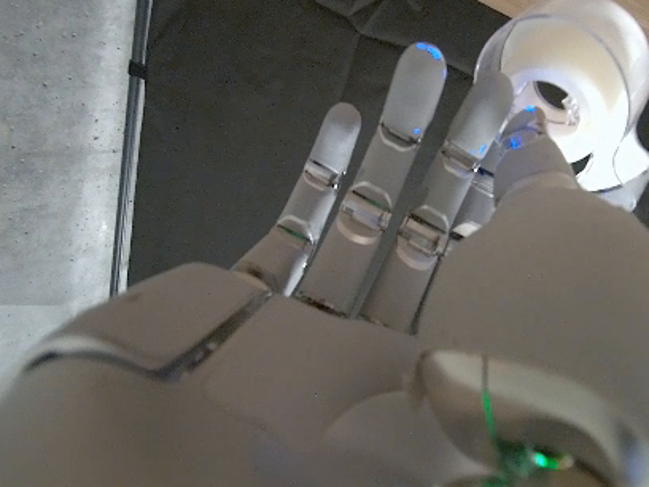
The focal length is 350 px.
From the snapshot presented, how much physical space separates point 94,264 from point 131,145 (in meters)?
0.30

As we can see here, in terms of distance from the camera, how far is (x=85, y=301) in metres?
1.00

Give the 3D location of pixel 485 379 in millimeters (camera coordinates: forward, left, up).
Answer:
(44, -22, -17)

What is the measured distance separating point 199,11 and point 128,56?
171mm

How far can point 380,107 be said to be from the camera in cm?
61.7

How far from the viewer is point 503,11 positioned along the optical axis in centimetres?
46.7

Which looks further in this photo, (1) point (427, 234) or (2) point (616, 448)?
(1) point (427, 234)

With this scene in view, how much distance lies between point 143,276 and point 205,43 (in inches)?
19.69

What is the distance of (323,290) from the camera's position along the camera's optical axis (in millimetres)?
110

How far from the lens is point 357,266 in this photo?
0.369 ft

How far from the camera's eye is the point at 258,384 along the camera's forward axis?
0.195ft

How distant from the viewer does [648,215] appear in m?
0.49

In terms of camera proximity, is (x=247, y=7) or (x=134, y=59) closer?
(x=247, y=7)

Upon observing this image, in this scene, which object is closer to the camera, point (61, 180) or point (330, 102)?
point (330, 102)

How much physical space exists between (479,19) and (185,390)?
2.122 feet

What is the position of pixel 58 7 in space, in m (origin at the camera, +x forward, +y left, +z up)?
(0.662, 0.406, 0.346)

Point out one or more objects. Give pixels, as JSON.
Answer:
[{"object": "tape roll", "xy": [575, 89]}]

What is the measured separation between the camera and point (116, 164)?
84.9 centimetres
